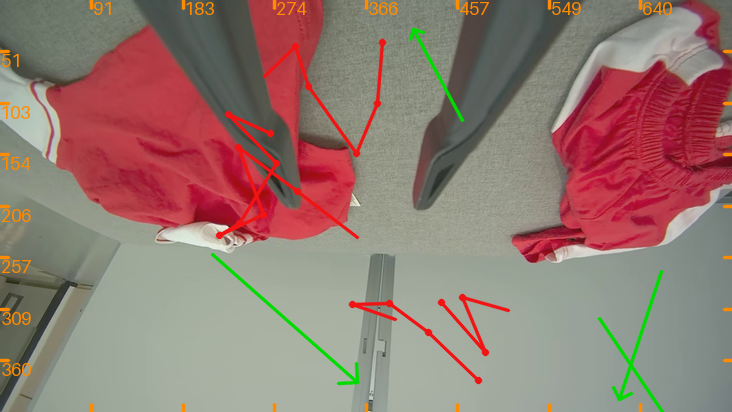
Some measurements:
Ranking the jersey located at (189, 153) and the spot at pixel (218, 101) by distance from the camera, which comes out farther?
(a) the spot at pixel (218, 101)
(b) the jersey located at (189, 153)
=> (b) the jersey located at (189, 153)
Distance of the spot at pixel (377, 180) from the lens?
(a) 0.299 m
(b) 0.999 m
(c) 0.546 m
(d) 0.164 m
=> (a) 0.299 m
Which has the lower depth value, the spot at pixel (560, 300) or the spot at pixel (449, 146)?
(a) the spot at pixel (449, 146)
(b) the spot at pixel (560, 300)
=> (a) the spot at pixel (449, 146)
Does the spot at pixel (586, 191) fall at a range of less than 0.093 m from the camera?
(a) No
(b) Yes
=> (a) No
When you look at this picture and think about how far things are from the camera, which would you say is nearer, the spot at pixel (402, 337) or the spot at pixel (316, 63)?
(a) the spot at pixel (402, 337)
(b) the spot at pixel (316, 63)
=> (b) the spot at pixel (316, 63)
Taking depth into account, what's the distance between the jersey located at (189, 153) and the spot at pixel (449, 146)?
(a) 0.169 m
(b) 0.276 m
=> (b) 0.276 m
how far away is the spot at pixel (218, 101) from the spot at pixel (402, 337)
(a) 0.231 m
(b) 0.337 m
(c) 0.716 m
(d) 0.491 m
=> (c) 0.716 m
